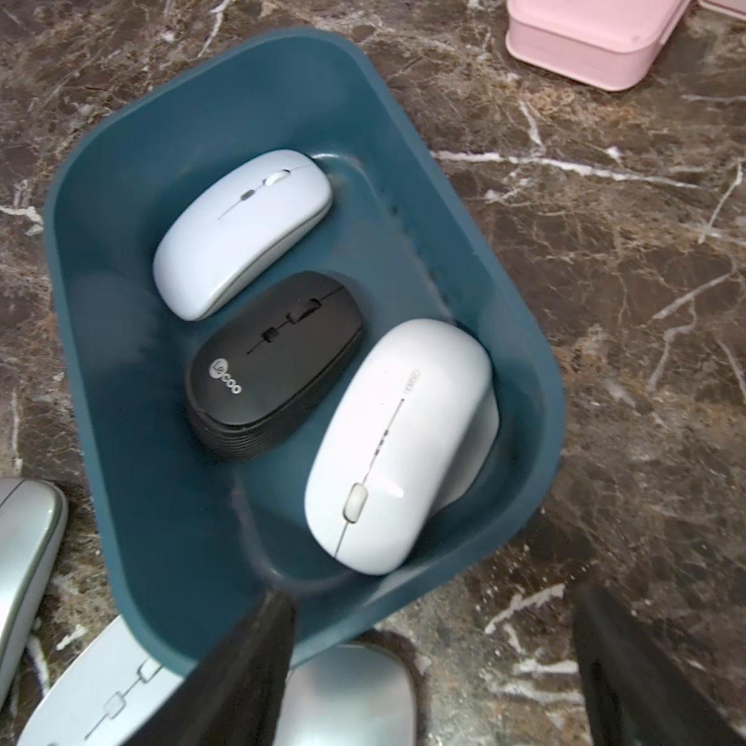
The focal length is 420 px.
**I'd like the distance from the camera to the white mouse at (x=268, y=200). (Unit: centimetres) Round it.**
approx. 23 centimetres

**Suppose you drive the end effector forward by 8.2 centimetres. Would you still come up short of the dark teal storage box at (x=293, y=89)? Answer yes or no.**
yes

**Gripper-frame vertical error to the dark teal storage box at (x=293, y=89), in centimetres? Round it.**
up by 12 centimetres

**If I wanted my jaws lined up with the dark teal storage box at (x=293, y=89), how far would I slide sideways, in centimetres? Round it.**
left by 7 centimetres

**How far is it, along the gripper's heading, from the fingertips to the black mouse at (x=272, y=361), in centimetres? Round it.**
approx. 11 centimetres

